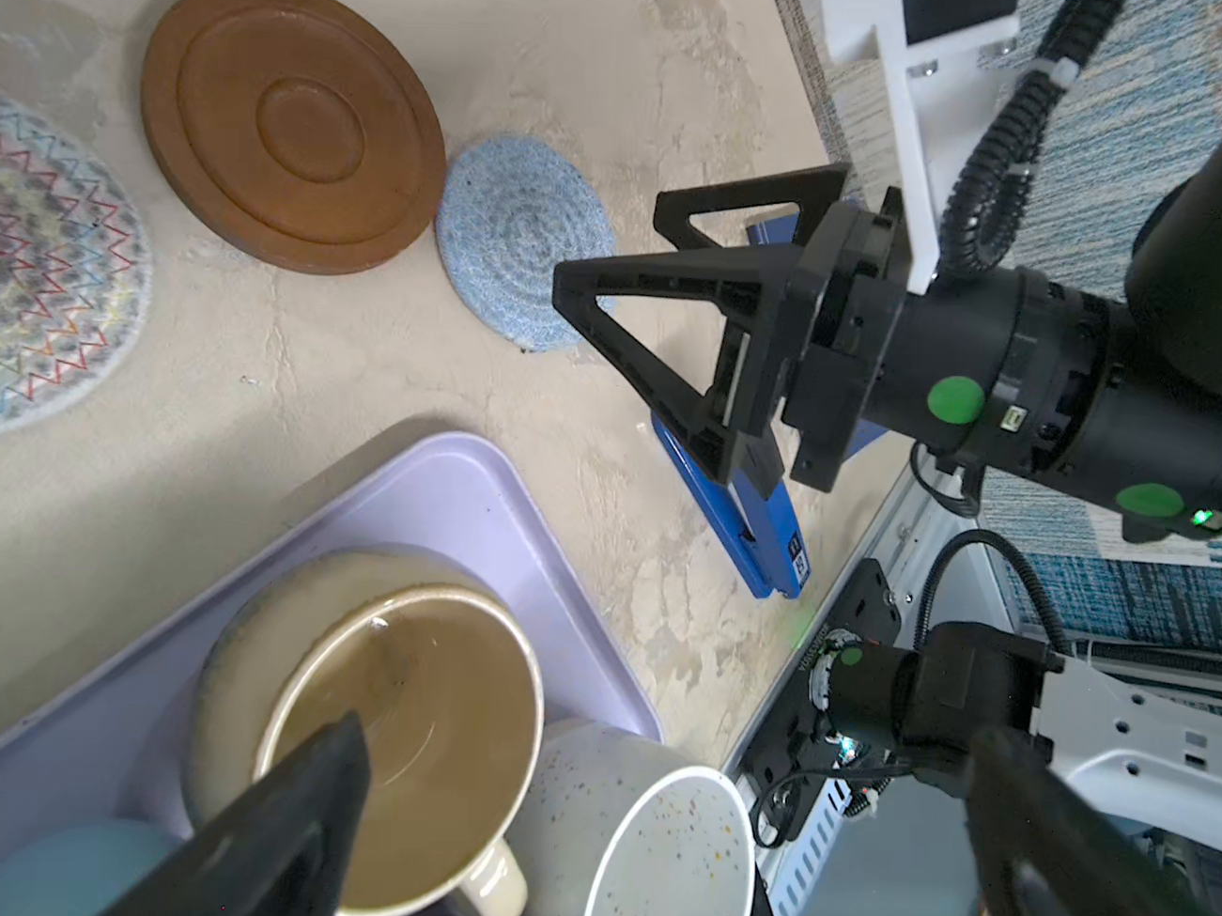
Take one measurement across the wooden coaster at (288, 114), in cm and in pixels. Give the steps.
Real size: about 10.7 cm
Opposite edges: (200, 217), (382, 35)
Size in the image = sqrt((382 - 200)^2 + (217 - 35)^2) = 257 px
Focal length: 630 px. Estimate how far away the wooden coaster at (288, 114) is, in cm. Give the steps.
Depth = focal length * real size / size in the image = 630 * 10.7 / 257 = 26.2 cm
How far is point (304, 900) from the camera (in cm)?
8.1
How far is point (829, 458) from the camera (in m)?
0.178
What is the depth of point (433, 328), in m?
0.287
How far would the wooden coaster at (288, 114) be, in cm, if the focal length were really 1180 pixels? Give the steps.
Depth = focal length * real size / size in the image = 1180 * 10.7 / 257 = 49.1 cm
